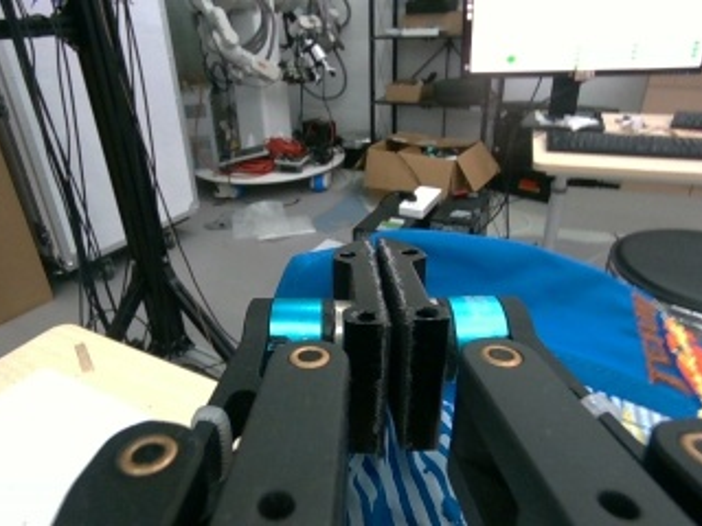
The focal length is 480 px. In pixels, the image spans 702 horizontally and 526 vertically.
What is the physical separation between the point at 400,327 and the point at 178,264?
2.19 meters

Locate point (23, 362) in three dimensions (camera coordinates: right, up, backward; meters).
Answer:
(-0.412, -0.125, -0.573)

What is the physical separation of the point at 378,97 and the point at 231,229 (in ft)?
4.53

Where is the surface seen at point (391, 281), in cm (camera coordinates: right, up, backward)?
(0.8, -0.4, -9.9)

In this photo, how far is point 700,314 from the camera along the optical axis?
774 millimetres

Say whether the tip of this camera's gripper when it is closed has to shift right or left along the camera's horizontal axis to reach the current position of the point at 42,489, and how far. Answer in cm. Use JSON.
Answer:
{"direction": "left", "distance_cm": 27.0}

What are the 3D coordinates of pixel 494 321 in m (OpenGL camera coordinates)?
(0.026, -0.010, -0.087)

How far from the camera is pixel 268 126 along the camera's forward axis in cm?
285.4

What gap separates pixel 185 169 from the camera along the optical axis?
2262 millimetres

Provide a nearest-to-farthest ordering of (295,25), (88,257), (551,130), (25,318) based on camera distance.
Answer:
(88,257), (551,130), (25,318), (295,25)

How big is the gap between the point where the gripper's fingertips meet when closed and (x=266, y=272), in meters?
1.98

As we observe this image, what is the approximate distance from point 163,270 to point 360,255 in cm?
139.1

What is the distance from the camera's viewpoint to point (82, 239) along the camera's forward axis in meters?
1.18

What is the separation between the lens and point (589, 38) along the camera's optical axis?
1.32 m

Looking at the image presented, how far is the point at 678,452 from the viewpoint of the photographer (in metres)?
0.05

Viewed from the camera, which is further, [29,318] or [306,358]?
[29,318]

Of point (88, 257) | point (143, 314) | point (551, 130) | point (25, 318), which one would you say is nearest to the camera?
point (88, 257)

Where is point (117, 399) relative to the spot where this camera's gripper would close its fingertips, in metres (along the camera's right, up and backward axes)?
(-0.250, -0.139, -0.378)

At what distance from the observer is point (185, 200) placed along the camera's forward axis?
2.32 metres

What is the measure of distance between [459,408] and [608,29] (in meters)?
1.53

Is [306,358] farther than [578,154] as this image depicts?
No

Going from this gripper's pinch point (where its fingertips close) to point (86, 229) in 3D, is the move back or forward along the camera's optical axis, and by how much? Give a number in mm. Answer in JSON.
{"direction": "forward", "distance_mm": 1036}

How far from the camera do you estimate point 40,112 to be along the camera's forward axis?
1009 millimetres

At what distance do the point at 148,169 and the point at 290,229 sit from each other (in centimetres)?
120.2

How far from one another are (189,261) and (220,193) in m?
0.82

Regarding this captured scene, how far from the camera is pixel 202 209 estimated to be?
8.880ft

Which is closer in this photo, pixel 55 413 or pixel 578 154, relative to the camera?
pixel 55 413
